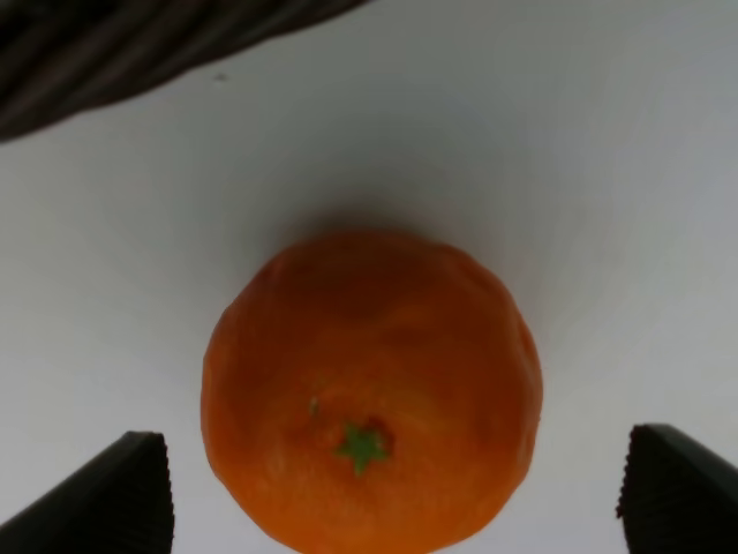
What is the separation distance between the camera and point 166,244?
6.77 inches

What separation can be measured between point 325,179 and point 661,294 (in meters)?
0.088

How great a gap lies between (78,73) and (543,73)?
0.104 meters

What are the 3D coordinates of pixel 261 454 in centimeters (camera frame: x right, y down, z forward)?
(-2.1, 3.2, 13.2)

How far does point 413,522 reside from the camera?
13.5cm

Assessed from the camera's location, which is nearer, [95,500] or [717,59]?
[95,500]

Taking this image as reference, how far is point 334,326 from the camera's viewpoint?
5.11 inches

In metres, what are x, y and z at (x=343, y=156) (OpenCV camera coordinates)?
(-0.007, -0.030, 0.165)

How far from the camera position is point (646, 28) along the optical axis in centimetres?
15.6

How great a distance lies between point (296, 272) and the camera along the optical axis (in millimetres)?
140

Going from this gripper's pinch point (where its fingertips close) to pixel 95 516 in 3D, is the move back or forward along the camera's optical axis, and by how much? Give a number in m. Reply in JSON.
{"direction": "back", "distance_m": 0.030}

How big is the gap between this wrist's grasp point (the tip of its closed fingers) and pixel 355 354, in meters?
0.019

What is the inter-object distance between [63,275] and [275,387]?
0.250 ft

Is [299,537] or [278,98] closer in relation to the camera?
[299,537]

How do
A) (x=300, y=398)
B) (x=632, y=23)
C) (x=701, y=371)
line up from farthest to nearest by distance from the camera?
(x=701, y=371), (x=632, y=23), (x=300, y=398)

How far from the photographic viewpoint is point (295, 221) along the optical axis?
0.170 metres

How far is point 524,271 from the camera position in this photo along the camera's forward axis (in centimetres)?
17.4

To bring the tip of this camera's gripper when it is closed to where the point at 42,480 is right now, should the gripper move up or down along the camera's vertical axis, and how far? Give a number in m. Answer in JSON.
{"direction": "down", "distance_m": 0.024}

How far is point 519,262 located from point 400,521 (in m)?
0.071

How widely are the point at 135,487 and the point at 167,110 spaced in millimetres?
91

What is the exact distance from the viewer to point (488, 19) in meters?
0.156

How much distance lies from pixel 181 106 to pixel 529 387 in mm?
99

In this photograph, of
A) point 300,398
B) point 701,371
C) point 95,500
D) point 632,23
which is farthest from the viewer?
point 701,371

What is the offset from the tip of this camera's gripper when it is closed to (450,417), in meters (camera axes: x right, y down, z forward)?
(0.011, -0.005, 0.006)

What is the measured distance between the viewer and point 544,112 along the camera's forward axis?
162 mm

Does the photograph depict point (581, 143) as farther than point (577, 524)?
No

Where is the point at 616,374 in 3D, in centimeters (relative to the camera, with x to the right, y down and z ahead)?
(6.3, 2.4, 18.3)
